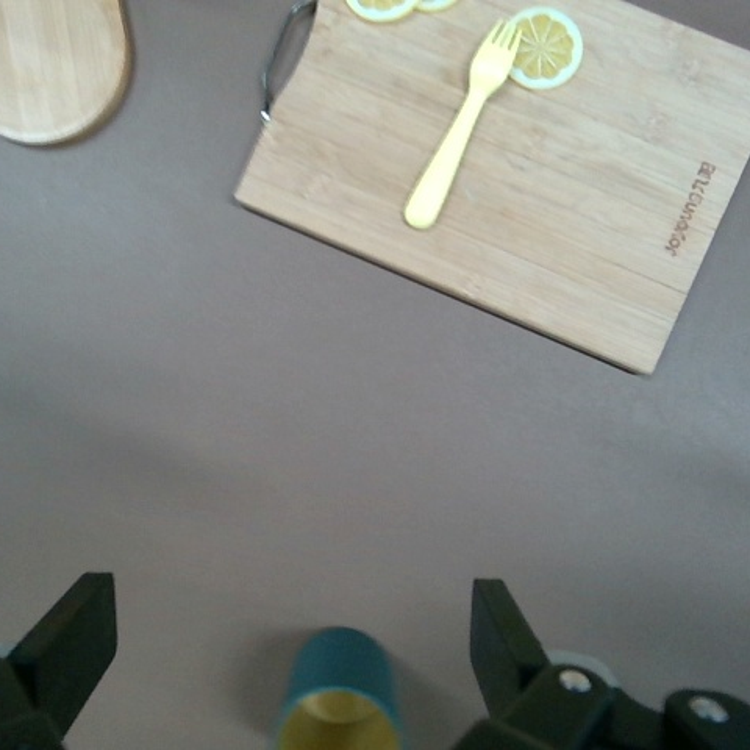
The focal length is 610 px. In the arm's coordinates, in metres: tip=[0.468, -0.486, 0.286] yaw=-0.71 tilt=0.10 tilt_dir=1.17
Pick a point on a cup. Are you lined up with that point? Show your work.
Cup: pixel (339, 707)
Where the gripper would land: (332, 468)
Offset right in the image ≈ 0.001 m
Offset up in the image ≈ -0.182 m
Image right, in the arm's axes = (cos(yaw), sin(yaw)) = (cos(-0.71), sin(-0.71)) = (0.758, -0.652)
Image up, in the arm's axes = (-sin(yaw), cos(yaw)) = (0.652, 0.758)
Move = offset right × image right + offset up × image up = 0.001 × (0.758, -0.652) + (-0.182) × (0.652, 0.758) = (-0.118, -0.139) m
Goal = tip + move = (0.468, -0.486) + (-0.118, -0.139) = (0.350, -0.625) m
Distance to move = √((-0.118)² + (-0.139)²) = 0.182 m
Lined up (within 0.02 m)? 0.182 ≥ 0.02, so no
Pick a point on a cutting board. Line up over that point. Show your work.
Cutting board: pixel (589, 196)
Where the gripper would land: (332, 468)
Offset right in the image ≈ 0.189 m
Offset up in the image ≈ 0.194 m
Image right, in the arm's axes = (cos(yaw), sin(yaw)) = (cos(-0.71), sin(-0.71)) = (0.758, -0.652)
Image up, in the arm's axes = (-sin(yaw), cos(yaw)) = (0.652, 0.758)
Move = offset right × image right + offset up × image up = 0.189 × (0.758, -0.652) + 0.194 × (0.652, 0.758) = (0.270, 0.024) m
Goal = tip + move = (0.468, -0.486) + (0.270, 0.024) = (0.738, -0.462) m
Distance to move = √(0.270² + 0.024²) = 0.271 m
Lined up before moving (within 0.02 m)? 0.271 ≥ 0.02, so no
